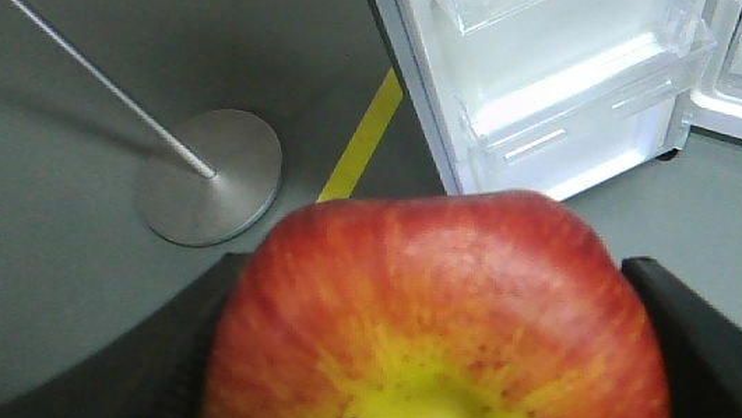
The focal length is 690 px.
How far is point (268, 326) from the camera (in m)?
0.089
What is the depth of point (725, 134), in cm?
120.6
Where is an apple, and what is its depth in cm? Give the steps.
Pixel: (433, 339)
Endpoints: (215, 341), (656, 341)
Span in pixels = 656 - 215 = 441 px
Physical span ≈ 5.9 cm
Distance = focal length × physical span / span in pixels = 690 × 5.9 / 441 = 9.2 cm
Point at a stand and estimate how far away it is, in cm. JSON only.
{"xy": [211, 176], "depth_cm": 129.8}
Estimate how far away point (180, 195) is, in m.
1.294
